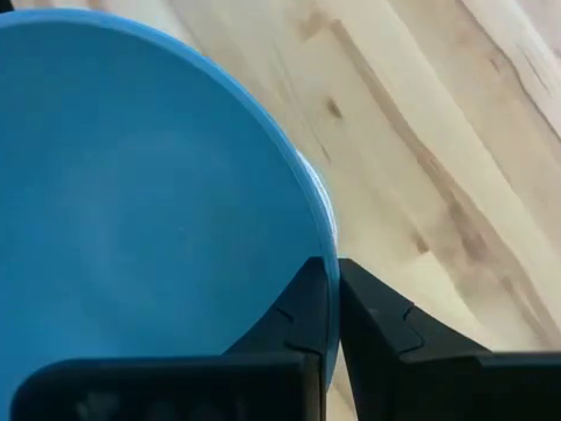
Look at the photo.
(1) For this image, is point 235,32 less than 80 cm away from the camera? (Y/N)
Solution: Y
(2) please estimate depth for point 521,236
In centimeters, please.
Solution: I'd say 31.9 cm.
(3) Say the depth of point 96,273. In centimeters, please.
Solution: 14.1 cm from the camera.
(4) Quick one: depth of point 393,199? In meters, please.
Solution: Depth: 0.339 m.
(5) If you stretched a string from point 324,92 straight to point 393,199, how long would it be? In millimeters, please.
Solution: I'd say 116 mm.
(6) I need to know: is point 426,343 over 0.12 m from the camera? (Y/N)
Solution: N
